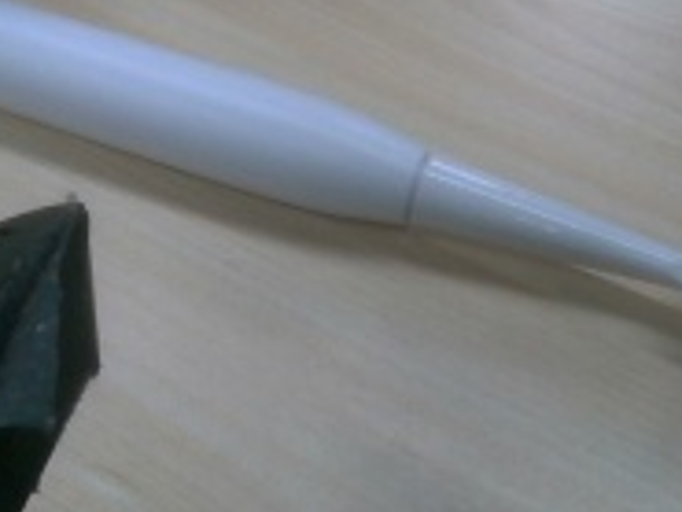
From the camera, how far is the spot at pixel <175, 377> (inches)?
6.2
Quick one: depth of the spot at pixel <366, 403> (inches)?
6.2
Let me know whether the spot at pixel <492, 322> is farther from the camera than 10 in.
nope
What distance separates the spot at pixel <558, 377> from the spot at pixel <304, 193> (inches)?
2.5
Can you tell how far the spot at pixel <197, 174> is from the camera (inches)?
7.2
